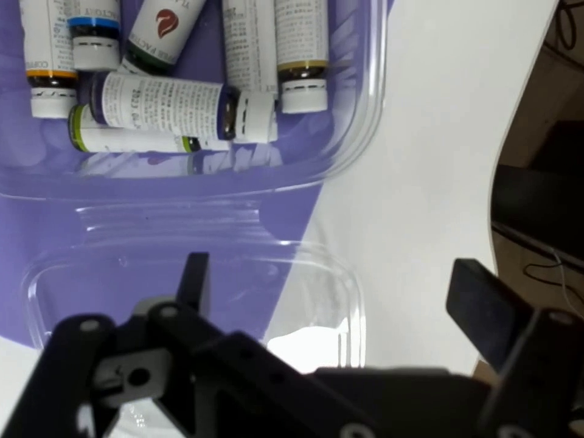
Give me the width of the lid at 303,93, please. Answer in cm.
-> 1.5 cm
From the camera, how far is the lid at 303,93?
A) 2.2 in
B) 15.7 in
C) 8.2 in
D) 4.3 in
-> C) 8.2 in
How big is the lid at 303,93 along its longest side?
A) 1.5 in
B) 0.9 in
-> B) 0.9 in
